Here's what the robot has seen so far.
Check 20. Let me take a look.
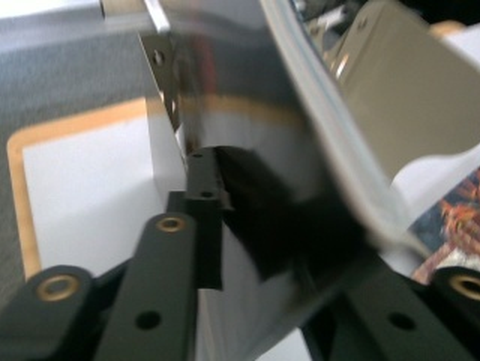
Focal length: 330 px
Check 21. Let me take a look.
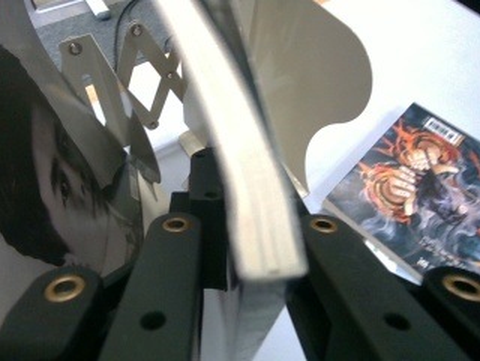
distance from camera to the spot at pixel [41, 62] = 0.19 m
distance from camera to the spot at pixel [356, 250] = 0.07 m
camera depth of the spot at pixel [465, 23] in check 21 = 0.53 m
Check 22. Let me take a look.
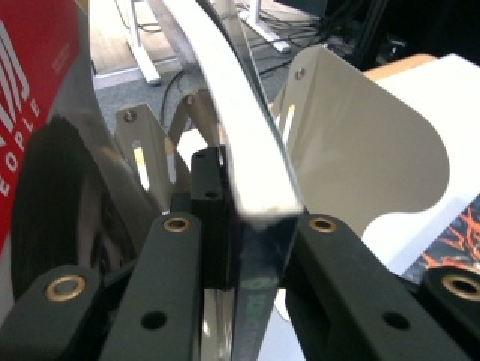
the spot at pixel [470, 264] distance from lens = 0.31 m
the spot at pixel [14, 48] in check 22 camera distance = 0.10 m
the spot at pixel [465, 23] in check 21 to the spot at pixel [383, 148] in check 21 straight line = 0.33 m
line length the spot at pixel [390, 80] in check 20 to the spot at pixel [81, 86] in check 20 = 1.32 m
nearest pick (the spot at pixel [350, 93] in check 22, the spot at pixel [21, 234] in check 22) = the spot at pixel [21, 234] in check 22
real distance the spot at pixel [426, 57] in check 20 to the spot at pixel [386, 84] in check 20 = 0.04 m
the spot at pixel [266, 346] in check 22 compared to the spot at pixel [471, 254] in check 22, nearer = the spot at pixel [266, 346] in check 22
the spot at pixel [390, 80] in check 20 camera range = 0.30 m
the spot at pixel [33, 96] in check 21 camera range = 0.17 m
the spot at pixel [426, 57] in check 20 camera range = 0.27 m
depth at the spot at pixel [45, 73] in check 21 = 0.19 m
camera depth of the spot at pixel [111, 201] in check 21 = 0.26 m
